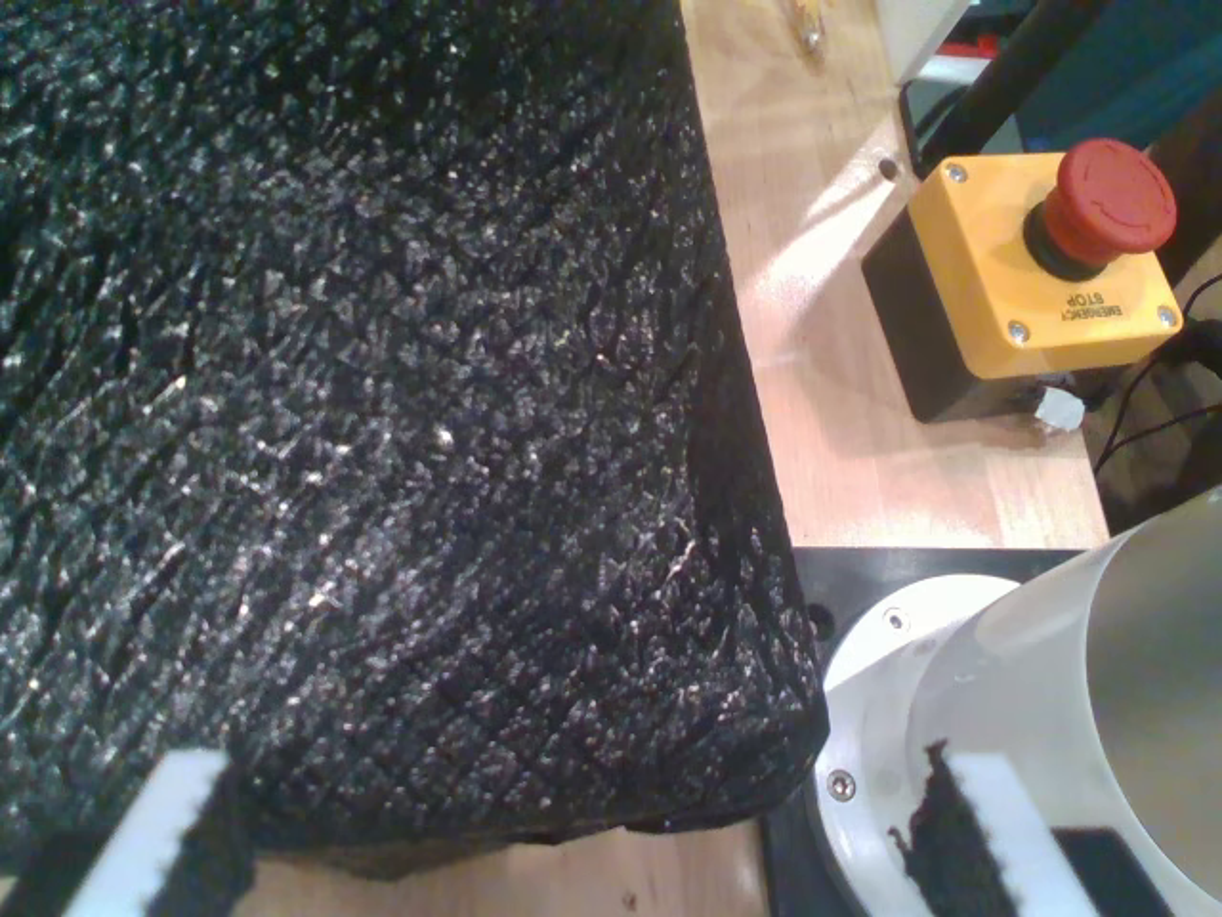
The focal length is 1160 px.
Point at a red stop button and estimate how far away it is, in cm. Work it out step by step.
Location: (1110, 209)
Edges: (1045, 218), (1166, 181)
Span in the image = sqrt((1166 - 1045)^2 + (218 - 181)^2) = 127 px
Physical span ≈ 3.6 cm
Distance = focal length * physical span / span in the image = 1160 * 3.6 / 127 = 32.9 cm
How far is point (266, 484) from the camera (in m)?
0.232
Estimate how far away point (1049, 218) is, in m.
0.353
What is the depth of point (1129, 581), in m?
0.243
